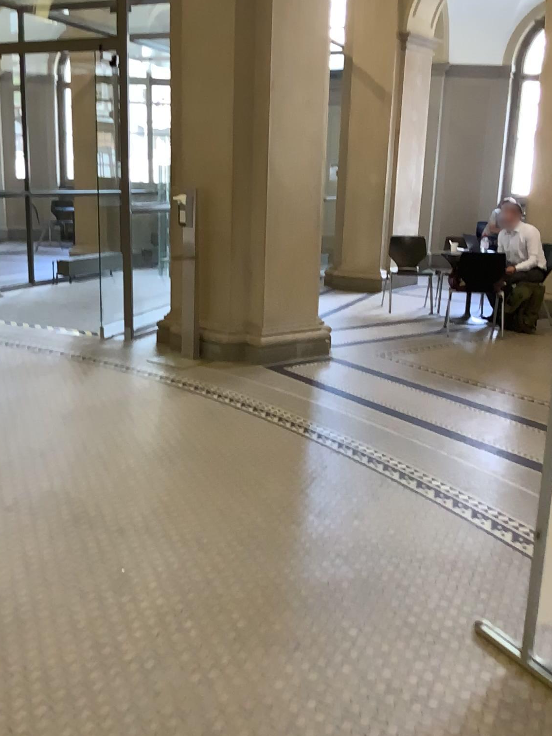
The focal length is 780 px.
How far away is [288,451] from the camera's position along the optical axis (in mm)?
4262

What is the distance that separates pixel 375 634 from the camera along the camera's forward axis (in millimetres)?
2586

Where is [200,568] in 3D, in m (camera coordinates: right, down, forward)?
(-0.29, 0.76, 2.98)

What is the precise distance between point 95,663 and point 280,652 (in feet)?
1.89

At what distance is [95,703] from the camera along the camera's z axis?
221cm

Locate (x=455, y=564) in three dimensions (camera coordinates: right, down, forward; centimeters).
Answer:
(70, 77, 306)

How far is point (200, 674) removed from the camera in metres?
2.36

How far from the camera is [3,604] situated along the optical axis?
268 centimetres

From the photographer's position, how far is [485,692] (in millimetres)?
2318

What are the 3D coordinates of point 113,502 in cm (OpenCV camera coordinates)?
(-74, 61, 352)

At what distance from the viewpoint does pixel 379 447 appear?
435cm

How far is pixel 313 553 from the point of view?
3122 mm

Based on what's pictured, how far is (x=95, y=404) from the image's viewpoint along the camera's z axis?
490 centimetres
